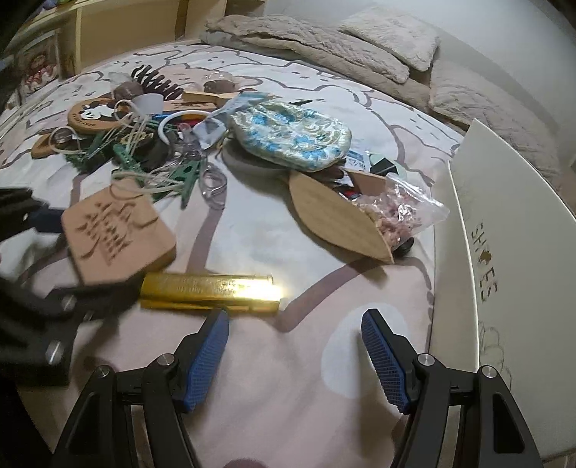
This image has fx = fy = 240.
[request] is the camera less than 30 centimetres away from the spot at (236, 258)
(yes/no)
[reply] yes
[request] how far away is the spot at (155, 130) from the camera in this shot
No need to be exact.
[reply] 22 centimetres
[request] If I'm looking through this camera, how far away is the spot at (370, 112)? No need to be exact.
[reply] 42 centimetres
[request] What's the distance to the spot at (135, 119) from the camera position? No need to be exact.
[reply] 22 centimetres
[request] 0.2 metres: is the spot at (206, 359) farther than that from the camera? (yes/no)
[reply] no
